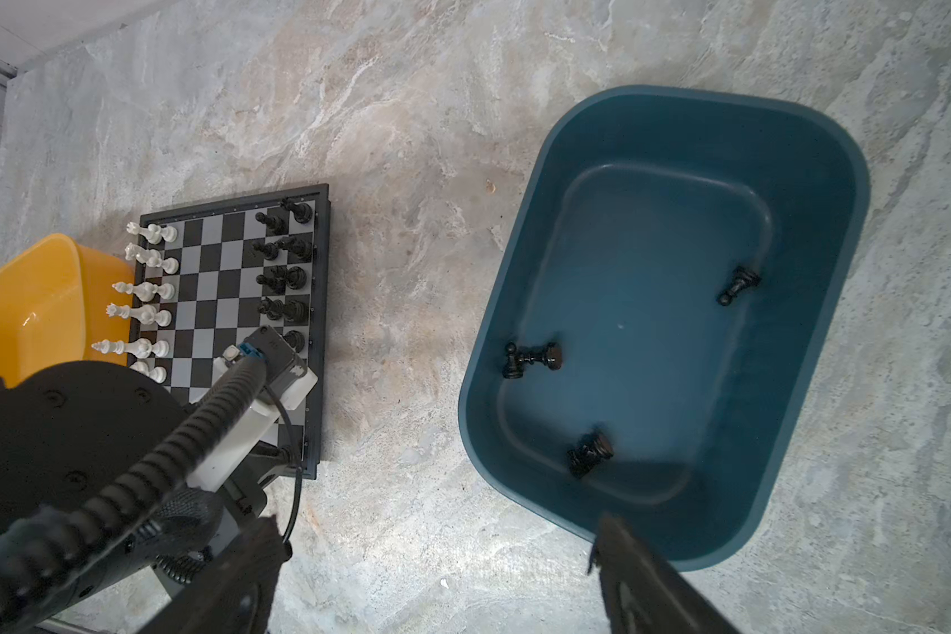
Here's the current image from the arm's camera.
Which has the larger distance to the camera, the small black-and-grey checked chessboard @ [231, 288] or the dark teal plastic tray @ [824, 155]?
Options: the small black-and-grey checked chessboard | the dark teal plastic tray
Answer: the small black-and-grey checked chessboard
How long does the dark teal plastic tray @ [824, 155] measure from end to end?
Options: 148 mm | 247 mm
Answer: 247 mm
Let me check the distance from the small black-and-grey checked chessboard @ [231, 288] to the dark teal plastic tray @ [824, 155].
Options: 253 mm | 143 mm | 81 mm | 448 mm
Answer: 448 mm
